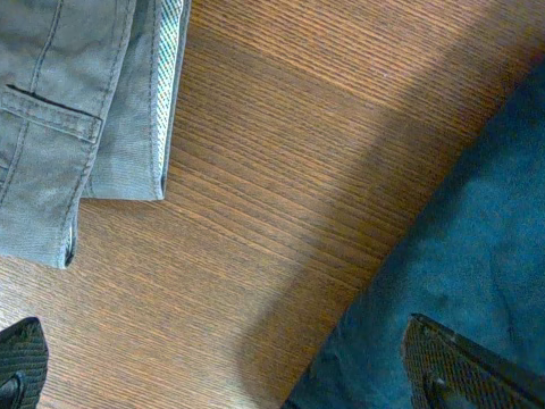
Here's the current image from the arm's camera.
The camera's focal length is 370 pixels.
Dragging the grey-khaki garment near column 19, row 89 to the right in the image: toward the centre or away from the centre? toward the centre
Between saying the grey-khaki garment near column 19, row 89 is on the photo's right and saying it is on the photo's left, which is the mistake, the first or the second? the first
